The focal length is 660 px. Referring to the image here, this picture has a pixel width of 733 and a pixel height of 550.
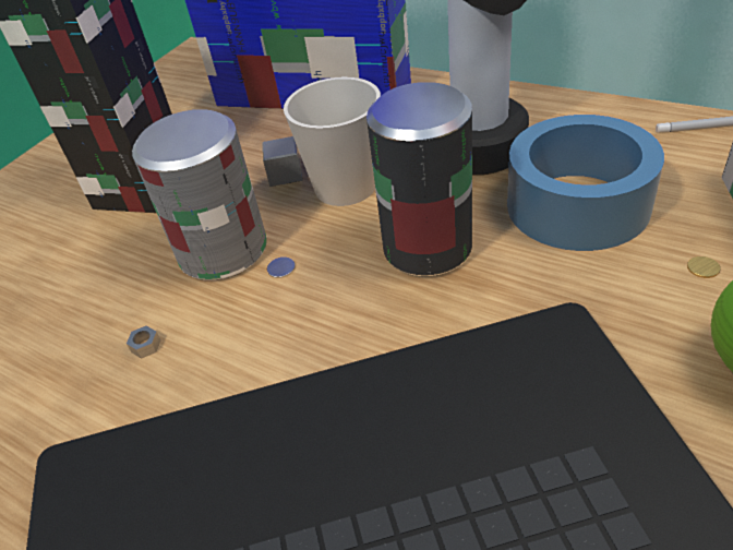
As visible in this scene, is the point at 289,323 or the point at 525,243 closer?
the point at 289,323

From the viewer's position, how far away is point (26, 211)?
601 mm

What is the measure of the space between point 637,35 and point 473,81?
1.724 feet

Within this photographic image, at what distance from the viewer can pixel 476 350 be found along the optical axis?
16.17 inches

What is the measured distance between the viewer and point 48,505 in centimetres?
36.3

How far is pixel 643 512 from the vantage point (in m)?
0.329

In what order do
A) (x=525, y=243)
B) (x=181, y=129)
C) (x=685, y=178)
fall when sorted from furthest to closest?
(x=685, y=178), (x=525, y=243), (x=181, y=129)

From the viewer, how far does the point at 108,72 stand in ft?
1.601

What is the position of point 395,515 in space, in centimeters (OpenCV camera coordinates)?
(1.5, 12.3, 33.9)

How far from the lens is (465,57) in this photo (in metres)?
0.503

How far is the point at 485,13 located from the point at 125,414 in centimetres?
37.2

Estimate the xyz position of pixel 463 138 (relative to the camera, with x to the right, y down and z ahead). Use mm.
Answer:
(59, -84, 407)

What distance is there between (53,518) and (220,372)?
0.131 meters

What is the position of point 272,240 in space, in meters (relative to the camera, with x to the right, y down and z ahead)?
(-0.076, -0.028, 0.528)

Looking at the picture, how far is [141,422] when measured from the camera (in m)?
0.398

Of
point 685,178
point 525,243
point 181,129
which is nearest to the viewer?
point 181,129

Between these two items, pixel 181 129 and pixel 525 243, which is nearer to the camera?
pixel 181 129

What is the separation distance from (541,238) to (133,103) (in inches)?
13.27

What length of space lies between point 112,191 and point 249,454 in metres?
0.304

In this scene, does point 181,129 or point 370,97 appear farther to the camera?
point 370,97

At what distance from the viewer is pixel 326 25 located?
1.966 ft

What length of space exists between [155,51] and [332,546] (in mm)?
2647

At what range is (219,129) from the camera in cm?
44.8
